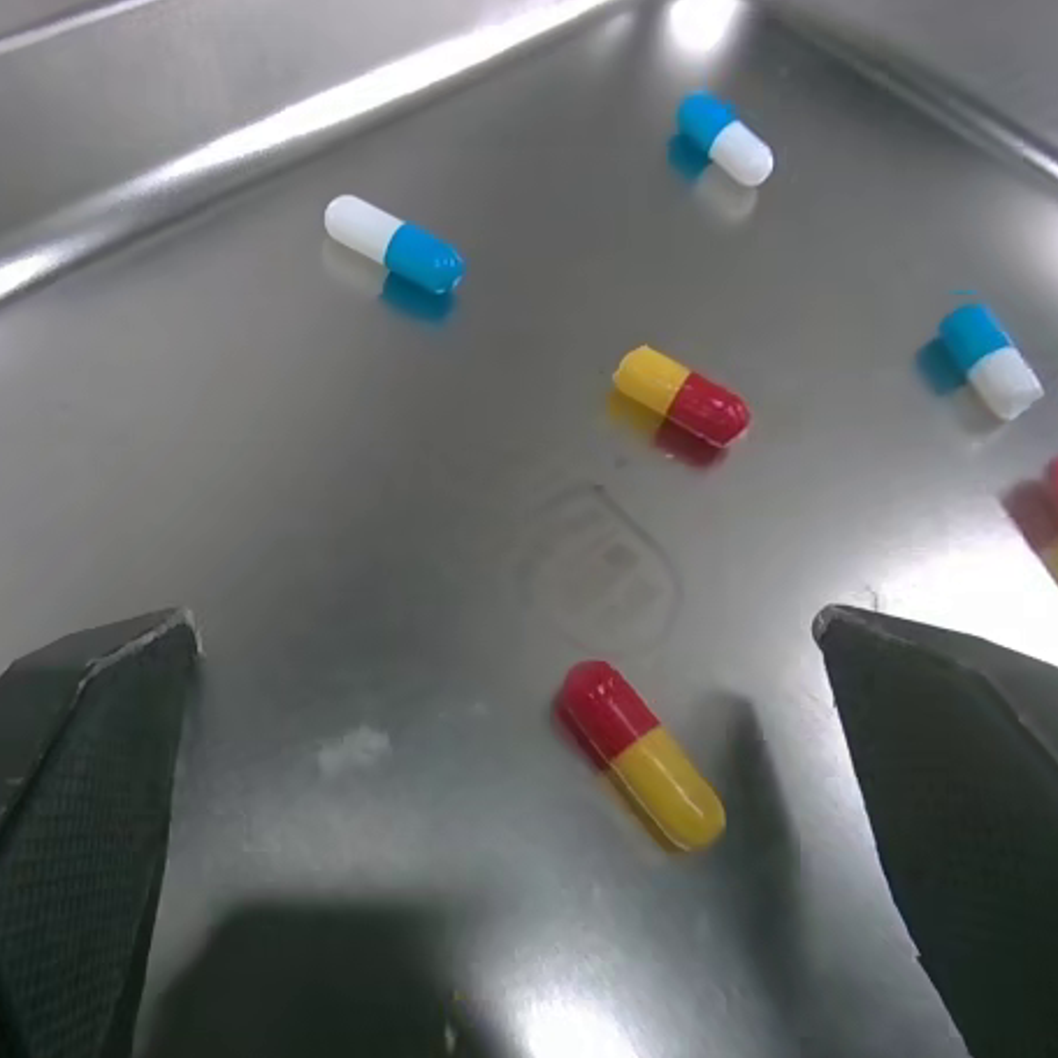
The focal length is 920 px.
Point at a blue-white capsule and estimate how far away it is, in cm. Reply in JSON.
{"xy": [704, 119], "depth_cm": 15.6}
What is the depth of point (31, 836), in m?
0.06
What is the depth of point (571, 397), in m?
0.13
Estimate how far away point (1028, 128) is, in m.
0.17
